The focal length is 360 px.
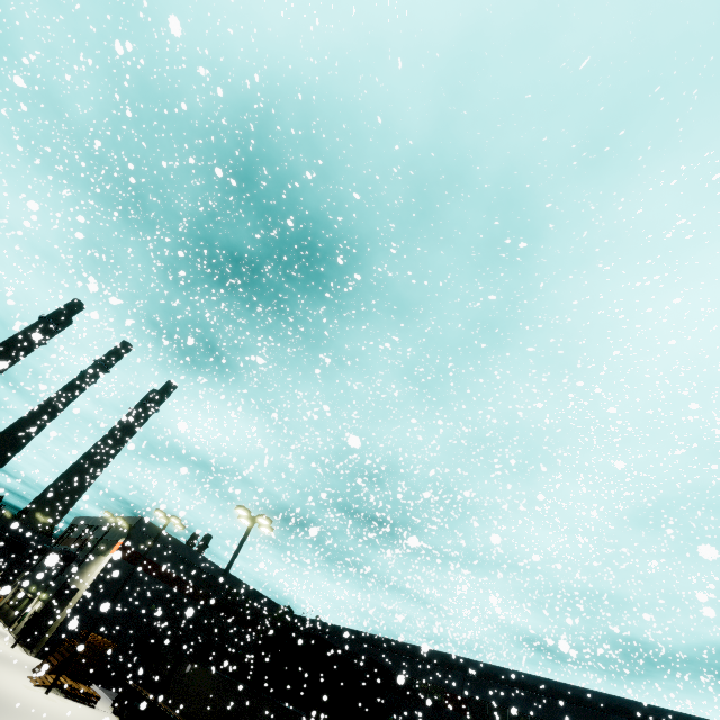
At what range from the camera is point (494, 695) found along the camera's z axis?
27.0 m

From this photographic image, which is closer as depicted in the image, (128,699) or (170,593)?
(128,699)

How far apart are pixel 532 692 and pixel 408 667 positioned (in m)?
10.6

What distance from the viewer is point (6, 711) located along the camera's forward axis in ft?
47.7

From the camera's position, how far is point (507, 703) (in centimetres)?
2620

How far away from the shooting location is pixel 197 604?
1407 inches

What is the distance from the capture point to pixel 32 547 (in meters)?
71.5

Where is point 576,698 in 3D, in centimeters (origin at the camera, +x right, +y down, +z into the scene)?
(1457, 2274, 2422)

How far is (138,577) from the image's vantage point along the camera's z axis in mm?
32812

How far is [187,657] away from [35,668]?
908 centimetres

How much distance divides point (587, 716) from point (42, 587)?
4843 cm

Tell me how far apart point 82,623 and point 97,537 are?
34.3 ft

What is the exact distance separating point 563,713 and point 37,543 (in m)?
92.8

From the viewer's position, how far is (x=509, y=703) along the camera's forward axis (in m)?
26.2

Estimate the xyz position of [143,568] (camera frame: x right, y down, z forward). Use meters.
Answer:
(-19.98, 19.26, 33.22)

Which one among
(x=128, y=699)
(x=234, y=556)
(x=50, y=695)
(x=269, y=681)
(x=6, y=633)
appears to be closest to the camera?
(x=234, y=556)

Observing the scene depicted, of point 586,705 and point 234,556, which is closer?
point 234,556

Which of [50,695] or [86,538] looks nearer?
[50,695]

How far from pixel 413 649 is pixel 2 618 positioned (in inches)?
1653

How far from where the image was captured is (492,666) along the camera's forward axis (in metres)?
28.1

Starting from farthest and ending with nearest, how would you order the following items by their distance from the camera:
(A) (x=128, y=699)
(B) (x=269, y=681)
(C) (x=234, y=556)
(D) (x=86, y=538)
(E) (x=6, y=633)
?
1. (D) (x=86, y=538)
2. (E) (x=6, y=633)
3. (B) (x=269, y=681)
4. (A) (x=128, y=699)
5. (C) (x=234, y=556)

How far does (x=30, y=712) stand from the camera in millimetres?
15680

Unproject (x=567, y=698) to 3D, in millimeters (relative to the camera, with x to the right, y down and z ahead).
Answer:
(14108, 22978, 24469)
